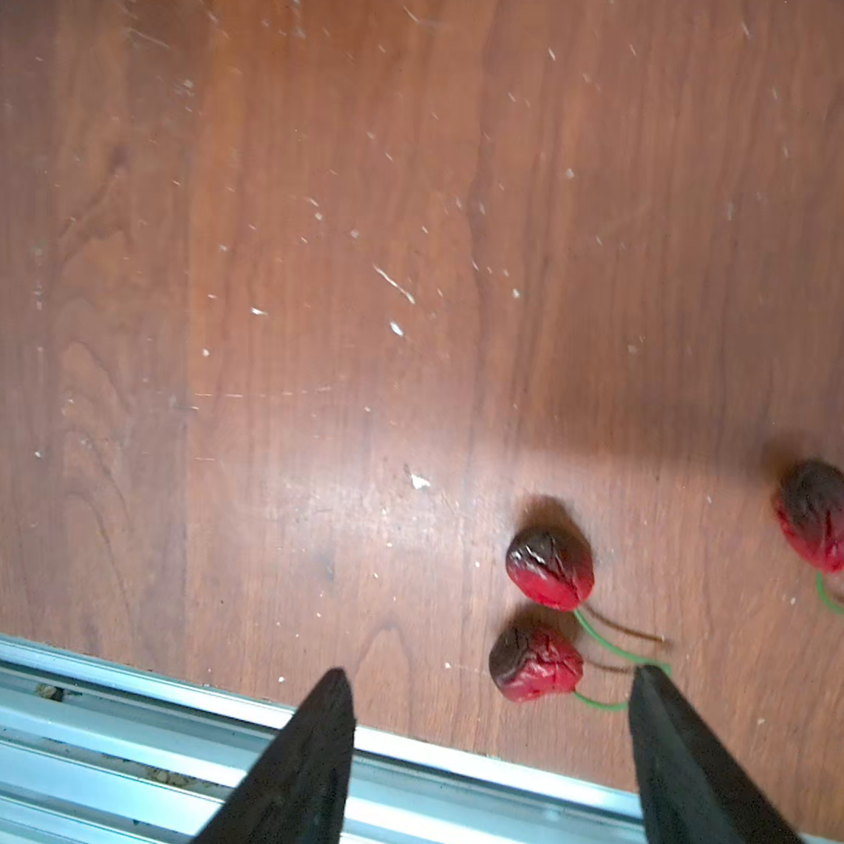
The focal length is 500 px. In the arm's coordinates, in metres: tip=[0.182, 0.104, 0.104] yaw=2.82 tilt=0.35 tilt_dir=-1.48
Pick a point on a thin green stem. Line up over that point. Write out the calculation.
Thin green stem: pixel (611, 649)
Spot straight below the gripper: (524, 525)
Offset right in the picture ≈ 0.034 m
Offset up in the picture ≈ -0.052 m
Picture right, in the arm's axes = (cos(yaw), sin(yaw)) = (cos(2.82), sin(2.82)) = (-0.949, 0.316)
Picture up, in the arm's axes = (-sin(yaw), cos(yaw)) = (-0.316, -0.949)
Move = offset right × picture right + offset up × picture up = 0.034 × (-0.949, 0.316) + (-0.052) × (-0.316, -0.949) = (-0.016, 0.060) m
Target = tip + move = (0.182, 0.104) + (-0.016, 0.060) = (0.166, 0.164) m
Length of the move = √((-0.016)² + 0.060²) = 0.062 m
Already lined up (within 0.02 m)? 0.062 ≥ 0.02, so no
